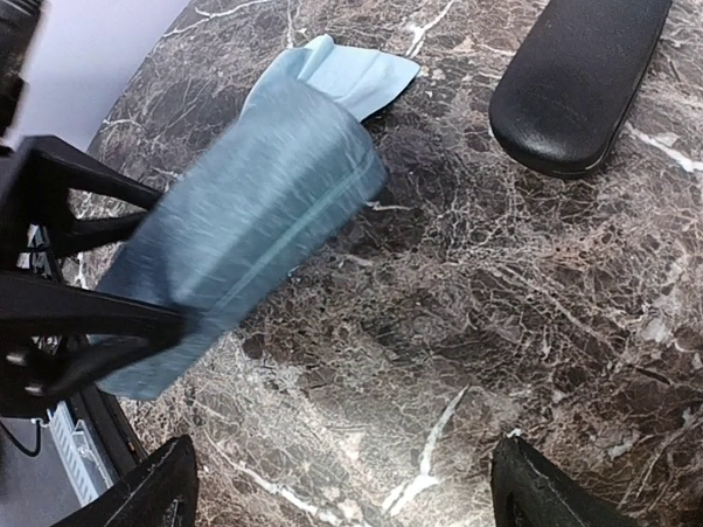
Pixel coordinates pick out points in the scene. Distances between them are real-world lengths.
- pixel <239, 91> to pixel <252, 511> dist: 0.328 meters.
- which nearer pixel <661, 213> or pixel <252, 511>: Pixel <661, 213>.
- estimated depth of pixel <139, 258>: 0.160 meters.
